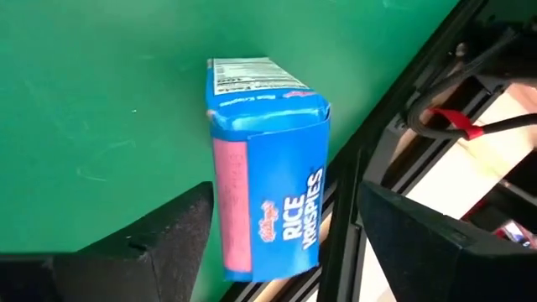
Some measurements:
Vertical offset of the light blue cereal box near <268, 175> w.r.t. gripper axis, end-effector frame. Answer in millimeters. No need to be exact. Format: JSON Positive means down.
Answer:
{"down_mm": -13}
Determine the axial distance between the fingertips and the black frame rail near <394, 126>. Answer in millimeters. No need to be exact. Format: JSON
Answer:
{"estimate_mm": 113}
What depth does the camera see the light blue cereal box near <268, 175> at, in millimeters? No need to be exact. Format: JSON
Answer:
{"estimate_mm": 98}
